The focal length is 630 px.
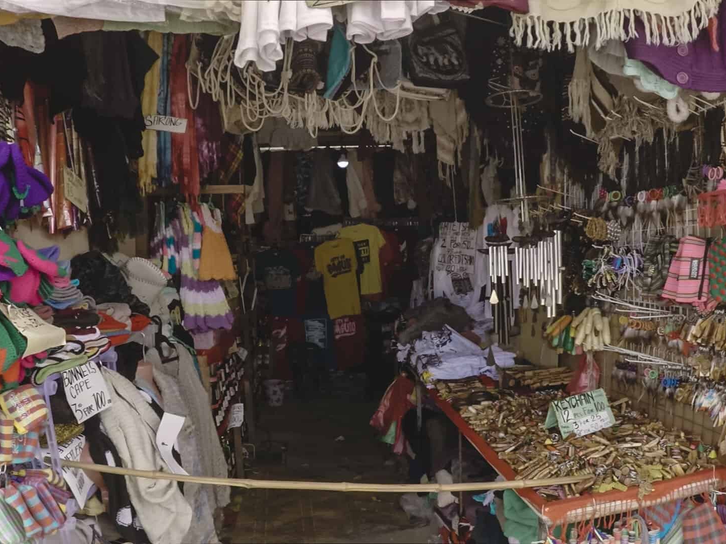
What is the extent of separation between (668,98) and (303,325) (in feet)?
21.2

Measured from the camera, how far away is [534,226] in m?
4.28

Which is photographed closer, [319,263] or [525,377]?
[525,377]

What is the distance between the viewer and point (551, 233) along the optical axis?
3.51 metres

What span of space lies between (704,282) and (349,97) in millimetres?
1991

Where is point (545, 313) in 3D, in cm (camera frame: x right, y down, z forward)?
(141, 32, 484)

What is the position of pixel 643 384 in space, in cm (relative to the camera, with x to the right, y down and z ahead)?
(161, 64, 358)

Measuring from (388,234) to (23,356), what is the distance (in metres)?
6.04

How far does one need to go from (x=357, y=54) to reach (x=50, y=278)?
5.16 ft

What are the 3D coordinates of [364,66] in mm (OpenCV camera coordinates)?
(6, -923, 2820)

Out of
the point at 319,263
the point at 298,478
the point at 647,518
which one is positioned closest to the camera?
the point at 647,518

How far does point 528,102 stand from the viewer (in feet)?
11.8

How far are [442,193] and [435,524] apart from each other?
10.3 ft

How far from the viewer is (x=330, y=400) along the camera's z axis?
333 inches

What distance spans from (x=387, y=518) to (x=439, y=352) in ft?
4.56

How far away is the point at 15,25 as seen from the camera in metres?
2.20

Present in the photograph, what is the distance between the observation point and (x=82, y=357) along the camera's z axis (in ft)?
8.56

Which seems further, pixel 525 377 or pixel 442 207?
pixel 442 207

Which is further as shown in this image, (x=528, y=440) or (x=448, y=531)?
(x=448, y=531)

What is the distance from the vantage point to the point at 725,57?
2.37 meters

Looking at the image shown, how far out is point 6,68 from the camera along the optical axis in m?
2.55

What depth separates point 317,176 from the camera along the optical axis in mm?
6705

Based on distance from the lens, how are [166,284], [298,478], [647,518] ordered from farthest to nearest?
[298,478] > [166,284] > [647,518]
